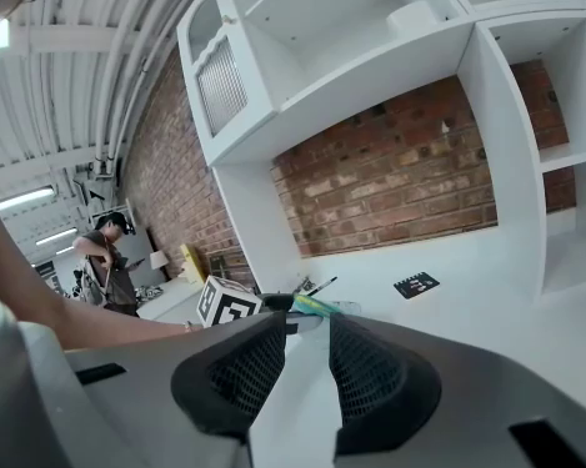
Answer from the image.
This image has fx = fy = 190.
Query: how much further back is point (374, 199) compared to point (254, 139)
[m] Just the number.
Result: 0.144
Query: which one is more distant point (457, 116) or point (354, 236)
Result: point (354, 236)
Query: Looking at this photo, what's the depth of point (359, 292) (m)? Just the number.
Result: 0.517
Query: Report the depth value at point (246, 155). [m] Just the number.
Result: 0.574
Query: For this image, determine the depth of point (425, 111). [m] Just the number.
Result: 0.420
